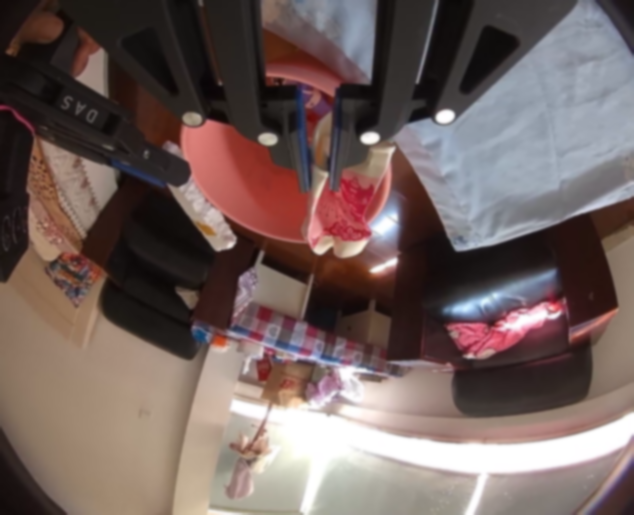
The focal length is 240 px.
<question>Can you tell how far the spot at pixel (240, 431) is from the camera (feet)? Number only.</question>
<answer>4.2</answer>
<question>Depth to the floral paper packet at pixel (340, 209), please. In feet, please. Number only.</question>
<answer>0.5</answer>
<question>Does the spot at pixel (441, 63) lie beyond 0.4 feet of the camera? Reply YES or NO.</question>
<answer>NO</answer>
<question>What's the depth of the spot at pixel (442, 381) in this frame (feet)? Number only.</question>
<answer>4.1</answer>
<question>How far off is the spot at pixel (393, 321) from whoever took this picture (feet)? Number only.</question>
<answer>3.2</answer>
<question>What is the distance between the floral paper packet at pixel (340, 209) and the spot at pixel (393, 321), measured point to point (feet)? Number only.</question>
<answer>3.1</answer>
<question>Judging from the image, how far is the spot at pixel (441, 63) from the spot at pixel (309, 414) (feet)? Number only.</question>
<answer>7.8</answer>
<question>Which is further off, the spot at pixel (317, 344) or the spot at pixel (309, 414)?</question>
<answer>spot at pixel (309, 414)</answer>
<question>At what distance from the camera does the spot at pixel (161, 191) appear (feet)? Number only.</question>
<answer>3.8</answer>
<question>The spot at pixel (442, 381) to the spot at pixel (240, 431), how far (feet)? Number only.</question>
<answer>4.6</answer>
